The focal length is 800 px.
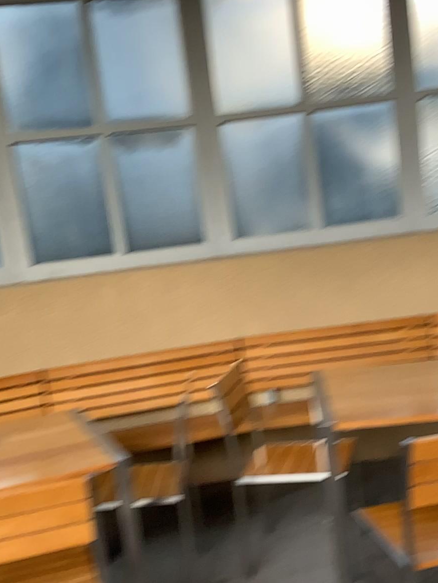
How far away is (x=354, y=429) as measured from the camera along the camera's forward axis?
2.89 metres

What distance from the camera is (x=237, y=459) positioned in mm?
3510

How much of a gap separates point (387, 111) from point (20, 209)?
211 cm

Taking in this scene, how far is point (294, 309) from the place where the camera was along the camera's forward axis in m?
4.46

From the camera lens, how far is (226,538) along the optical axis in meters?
3.79

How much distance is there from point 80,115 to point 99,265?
0.82 meters

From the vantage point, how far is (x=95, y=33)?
4383 mm

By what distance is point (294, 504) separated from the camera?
4125 mm

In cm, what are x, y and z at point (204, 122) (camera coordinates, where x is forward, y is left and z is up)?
(451, 8, 94)

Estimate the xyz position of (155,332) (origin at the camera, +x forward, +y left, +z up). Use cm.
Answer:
(441, 35, -23)

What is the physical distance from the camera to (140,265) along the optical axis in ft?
14.6

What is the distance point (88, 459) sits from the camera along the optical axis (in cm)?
268

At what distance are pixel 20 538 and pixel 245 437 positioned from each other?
1358 mm

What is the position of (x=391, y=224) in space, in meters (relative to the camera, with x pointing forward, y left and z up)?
(4.57, -0.99, 0.39)

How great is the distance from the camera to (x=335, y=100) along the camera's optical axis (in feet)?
14.8

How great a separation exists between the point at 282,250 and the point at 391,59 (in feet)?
3.99

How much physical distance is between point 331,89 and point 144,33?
3.54ft
